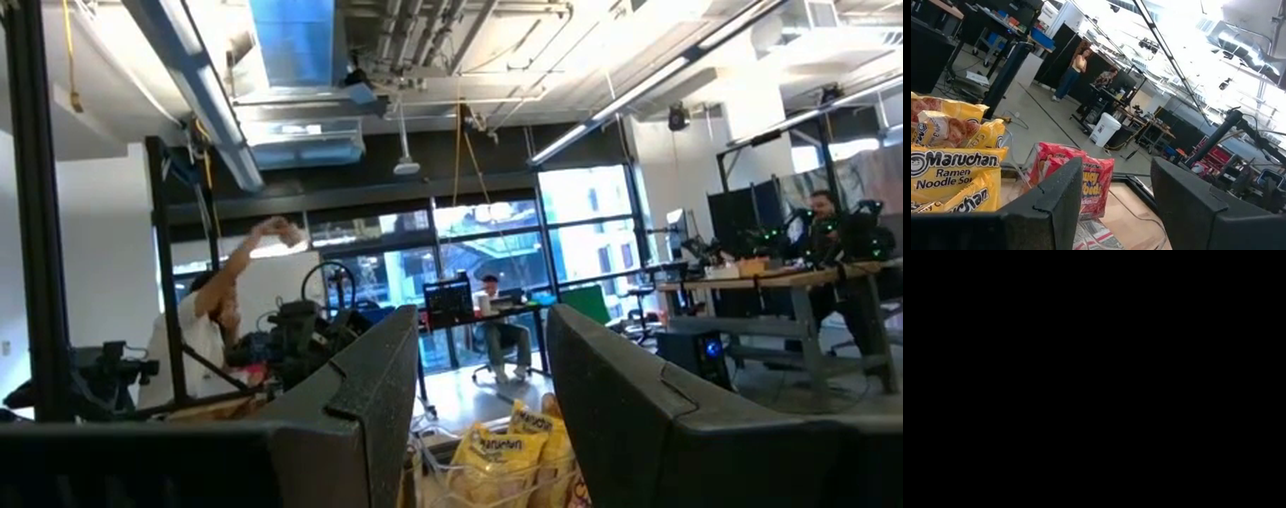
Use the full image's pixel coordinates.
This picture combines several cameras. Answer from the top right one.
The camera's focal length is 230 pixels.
Q: Along the approach vector, what's the offset from the TCP to the yellow packets @ (932, 166), in m?
A: 0.091 meters ahead.
Q: how far is the yellow packets @ (932, 166) off the gripper line vertically in the hand cam
Answer in m.
A: Estimate: 0.054 meters down.
Q: left or right of the gripper, the yellow packets @ (932, 166)?
A: Left.
